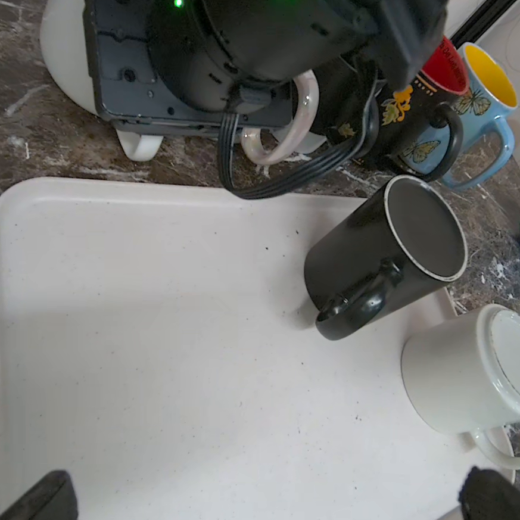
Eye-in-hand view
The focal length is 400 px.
Query: If you read the photo like a line of Hebrew text, does the black mug near (392, 255) come before or after the middle?
Result: Before
Query: If the plain white ceramic mug near (476, 364) and the black mug near (392, 255) traded places, would the plain white ceramic mug near (476, 364) end up to the left or right of the black mug near (392, 255)?
Result: Left
